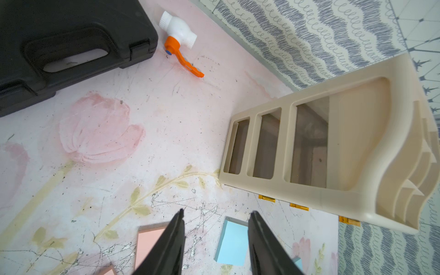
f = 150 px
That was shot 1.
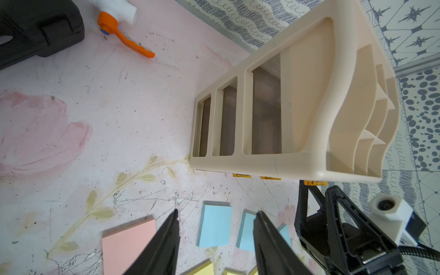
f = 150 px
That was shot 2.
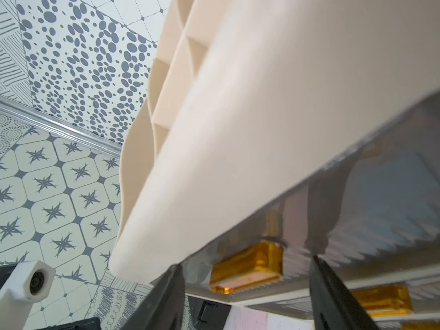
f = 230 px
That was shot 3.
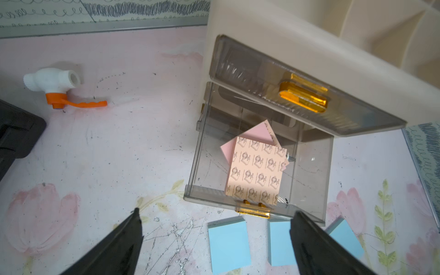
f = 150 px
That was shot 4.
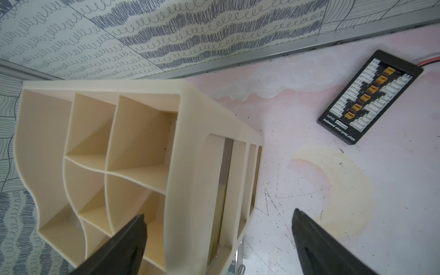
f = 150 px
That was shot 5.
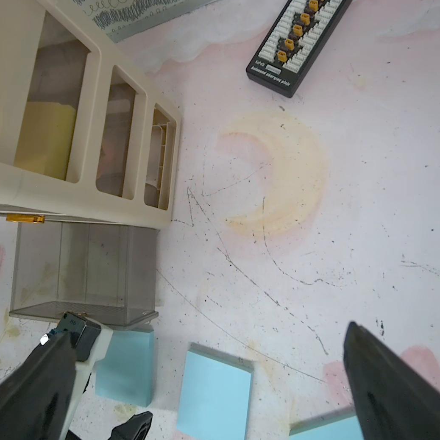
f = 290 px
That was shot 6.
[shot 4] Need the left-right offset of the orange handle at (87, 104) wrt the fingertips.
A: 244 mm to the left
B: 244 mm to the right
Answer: A
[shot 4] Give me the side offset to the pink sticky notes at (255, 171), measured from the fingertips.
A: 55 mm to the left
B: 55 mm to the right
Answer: B
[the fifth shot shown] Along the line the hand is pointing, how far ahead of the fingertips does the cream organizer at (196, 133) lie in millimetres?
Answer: 8 mm.
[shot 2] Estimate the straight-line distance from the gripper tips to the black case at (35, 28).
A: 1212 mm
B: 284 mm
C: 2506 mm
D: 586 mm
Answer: B
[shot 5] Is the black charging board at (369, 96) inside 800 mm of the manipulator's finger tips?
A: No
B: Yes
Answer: B
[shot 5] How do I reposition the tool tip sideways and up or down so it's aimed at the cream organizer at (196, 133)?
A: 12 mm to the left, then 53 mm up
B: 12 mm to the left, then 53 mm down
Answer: A
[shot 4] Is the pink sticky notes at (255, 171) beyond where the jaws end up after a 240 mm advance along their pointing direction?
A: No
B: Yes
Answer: A
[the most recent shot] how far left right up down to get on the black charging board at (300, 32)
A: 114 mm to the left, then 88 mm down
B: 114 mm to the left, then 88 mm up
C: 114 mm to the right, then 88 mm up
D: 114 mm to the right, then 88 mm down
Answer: C
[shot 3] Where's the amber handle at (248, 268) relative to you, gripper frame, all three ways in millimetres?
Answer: 1 mm to the right, then 11 mm up, then 6 mm back.
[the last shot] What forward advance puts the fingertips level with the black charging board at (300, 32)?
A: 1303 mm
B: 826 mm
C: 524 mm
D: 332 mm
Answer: D
